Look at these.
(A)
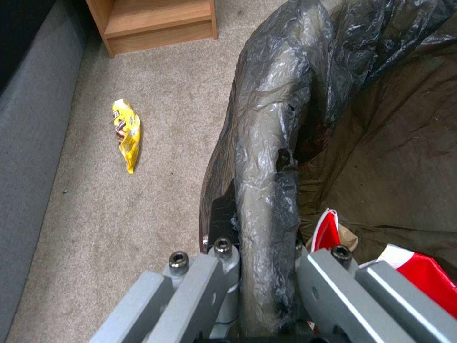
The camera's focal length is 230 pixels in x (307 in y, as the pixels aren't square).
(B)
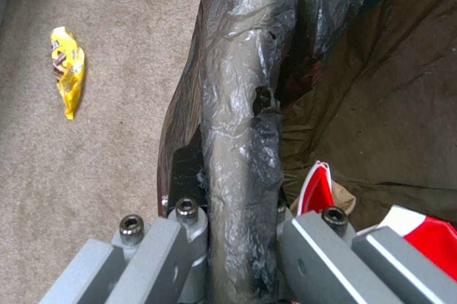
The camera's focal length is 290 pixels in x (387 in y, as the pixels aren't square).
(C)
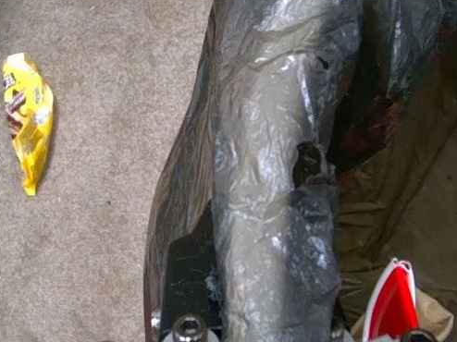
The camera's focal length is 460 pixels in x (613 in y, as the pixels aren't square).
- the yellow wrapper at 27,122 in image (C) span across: 6.7 centimeters.
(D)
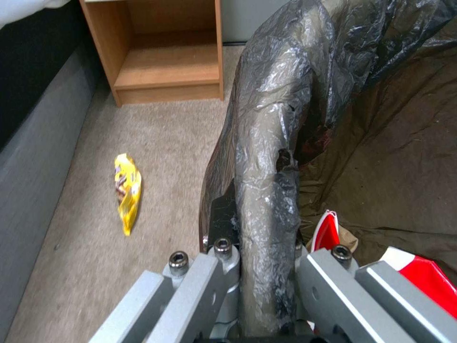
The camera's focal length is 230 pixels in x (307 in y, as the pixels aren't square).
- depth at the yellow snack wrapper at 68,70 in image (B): 63.3 centimeters.
